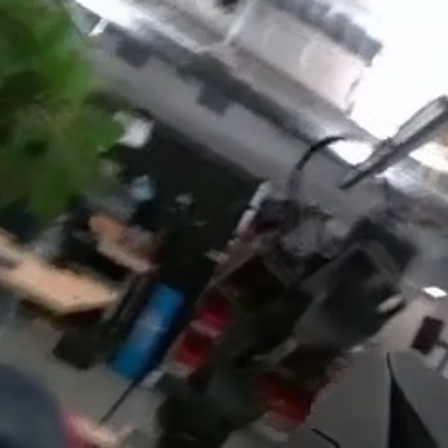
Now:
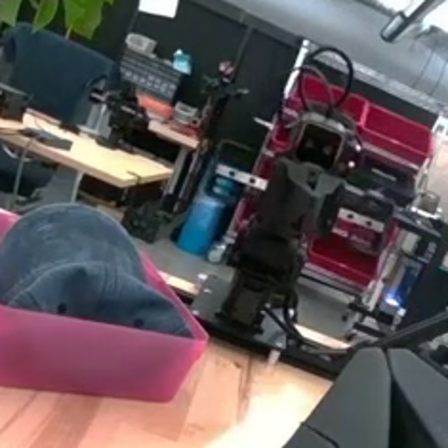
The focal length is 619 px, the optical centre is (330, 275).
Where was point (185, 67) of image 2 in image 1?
[146, 194]
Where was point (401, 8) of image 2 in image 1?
[357, 163]
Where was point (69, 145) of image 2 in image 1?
[15, 265]
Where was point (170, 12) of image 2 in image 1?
[139, 143]
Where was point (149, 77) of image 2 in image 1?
[109, 199]
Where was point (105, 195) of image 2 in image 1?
[45, 314]
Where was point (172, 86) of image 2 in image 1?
[130, 210]
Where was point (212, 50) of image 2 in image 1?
[175, 181]
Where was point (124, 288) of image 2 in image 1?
out of view
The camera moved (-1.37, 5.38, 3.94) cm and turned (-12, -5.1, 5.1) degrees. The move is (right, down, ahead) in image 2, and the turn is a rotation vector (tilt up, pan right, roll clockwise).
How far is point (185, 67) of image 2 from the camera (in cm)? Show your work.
In image 1: (146, 194)
Lens distortion: small
With the camera's turn undone = (146, 194) rotated by (12, 5.1, -5.1) degrees = (185, 75)
Parallax in y = 75 - 67 = 8 px, too small to triangulate
Depth by eye ≈ 495.6 cm
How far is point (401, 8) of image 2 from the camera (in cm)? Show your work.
In image 1: (357, 163)
Lens distortion: small
With the camera's turn undone = (357, 163) rotated by (12, 5.1, -5.1) degrees = (399, 16)
Parallax in y = 16 - 8 = 8 px, too small to triangulate
Depth by eye ≈ 498.4 cm
